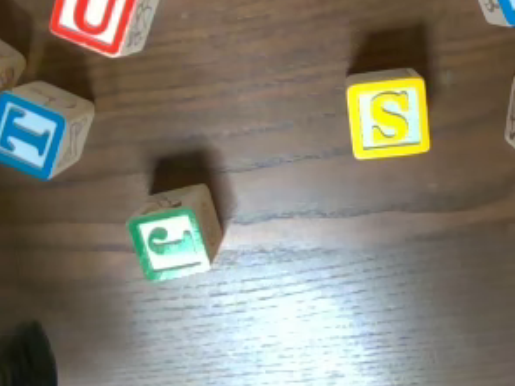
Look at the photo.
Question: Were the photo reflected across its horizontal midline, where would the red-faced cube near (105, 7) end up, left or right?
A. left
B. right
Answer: A

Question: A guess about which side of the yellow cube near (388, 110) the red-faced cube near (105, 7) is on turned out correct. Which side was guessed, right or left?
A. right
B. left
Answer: B

